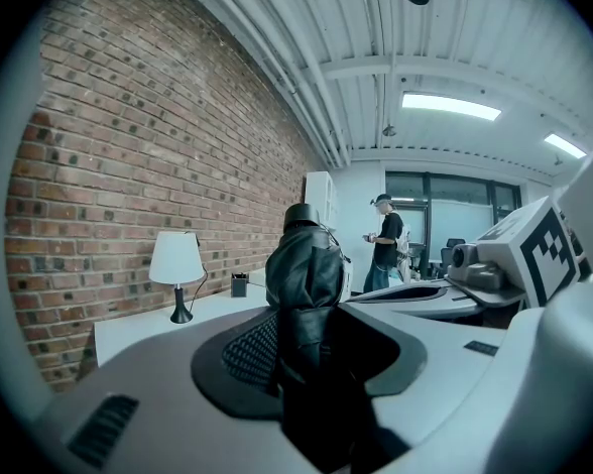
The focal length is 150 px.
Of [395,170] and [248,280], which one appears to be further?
[395,170]

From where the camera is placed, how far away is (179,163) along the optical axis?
0.579 meters

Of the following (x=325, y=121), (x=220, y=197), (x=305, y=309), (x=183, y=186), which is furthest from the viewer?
(x=325, y=121)

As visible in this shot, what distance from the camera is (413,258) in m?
2.567

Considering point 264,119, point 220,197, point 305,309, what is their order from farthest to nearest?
point 264,119
point 220,197
point 305,309

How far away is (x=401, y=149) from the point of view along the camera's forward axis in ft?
7.327

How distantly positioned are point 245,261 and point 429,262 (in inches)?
127.64

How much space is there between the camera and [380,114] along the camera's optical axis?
5.155 feet

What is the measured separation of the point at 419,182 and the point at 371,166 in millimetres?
1073

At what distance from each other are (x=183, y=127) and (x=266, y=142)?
70.9 cm

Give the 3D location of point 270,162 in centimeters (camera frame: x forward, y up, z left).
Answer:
(122.1, 63.3, 22.4)

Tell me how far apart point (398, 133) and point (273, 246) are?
2.606 meters

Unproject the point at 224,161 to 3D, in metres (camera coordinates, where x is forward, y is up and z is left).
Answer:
(0.814, 0.446, 0.434)

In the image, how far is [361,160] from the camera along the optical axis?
2622mm

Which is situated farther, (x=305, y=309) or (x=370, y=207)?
(x=370, y=207)

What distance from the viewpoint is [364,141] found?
232.0cm

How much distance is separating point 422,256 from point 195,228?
11.461 ft

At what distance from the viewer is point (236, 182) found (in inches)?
36.36

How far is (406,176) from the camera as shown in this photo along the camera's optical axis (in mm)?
2546

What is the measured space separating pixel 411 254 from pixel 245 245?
120.64 inches

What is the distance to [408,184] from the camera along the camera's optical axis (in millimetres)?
2538

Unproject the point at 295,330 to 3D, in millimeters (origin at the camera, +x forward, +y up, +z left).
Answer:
(85, -57, 1)

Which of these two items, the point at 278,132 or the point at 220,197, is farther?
the point at 278,132
